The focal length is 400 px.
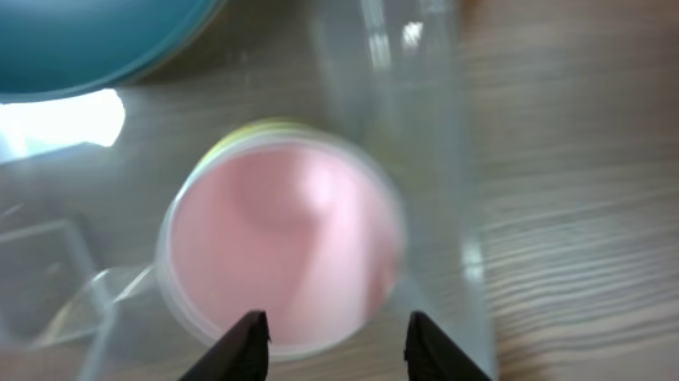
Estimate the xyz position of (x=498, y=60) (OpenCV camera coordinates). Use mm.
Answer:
(101, -82, 252)

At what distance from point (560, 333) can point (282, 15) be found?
12.52 inches

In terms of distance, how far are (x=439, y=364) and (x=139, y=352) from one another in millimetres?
264

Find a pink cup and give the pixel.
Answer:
(279, 243)

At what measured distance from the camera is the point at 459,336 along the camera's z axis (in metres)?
0.306

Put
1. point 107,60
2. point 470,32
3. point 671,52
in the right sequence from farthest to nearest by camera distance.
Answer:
1. point 671,52
2. point 470,32
3. point 107,60

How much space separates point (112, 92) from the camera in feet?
0.725

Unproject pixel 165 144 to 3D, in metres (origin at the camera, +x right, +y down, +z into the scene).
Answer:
(-0.102, -0.027, 0.234)

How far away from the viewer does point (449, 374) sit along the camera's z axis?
64mm

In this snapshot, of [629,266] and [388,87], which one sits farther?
[629,266]

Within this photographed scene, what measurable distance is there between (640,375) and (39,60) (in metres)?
0.492

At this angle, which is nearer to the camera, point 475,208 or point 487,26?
point 487,26

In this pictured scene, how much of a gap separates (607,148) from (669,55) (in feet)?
0.238

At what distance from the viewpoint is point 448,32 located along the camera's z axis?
0.242 m

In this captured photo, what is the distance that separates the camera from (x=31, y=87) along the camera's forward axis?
16.6cm

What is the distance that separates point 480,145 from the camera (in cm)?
26.6

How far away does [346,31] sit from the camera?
23.3 cm

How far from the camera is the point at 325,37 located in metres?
0.232
